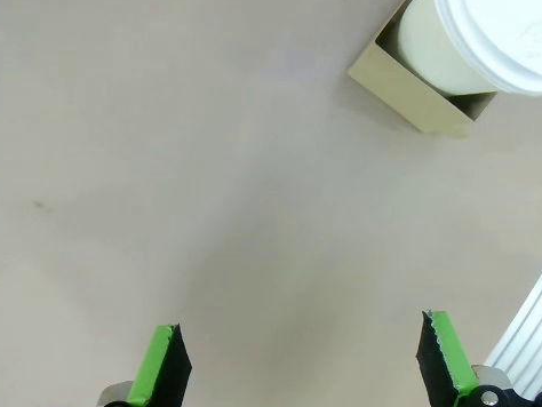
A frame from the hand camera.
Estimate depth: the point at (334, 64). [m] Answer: 0.324 metres
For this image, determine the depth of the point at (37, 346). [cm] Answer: 34.2 centimetres
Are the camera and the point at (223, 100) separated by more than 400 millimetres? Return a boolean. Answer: false
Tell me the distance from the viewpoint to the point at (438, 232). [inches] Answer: 13.2 inches
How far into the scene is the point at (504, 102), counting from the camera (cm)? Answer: 32.6 centimetres
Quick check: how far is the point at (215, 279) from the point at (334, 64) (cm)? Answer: 20.2 centimetres
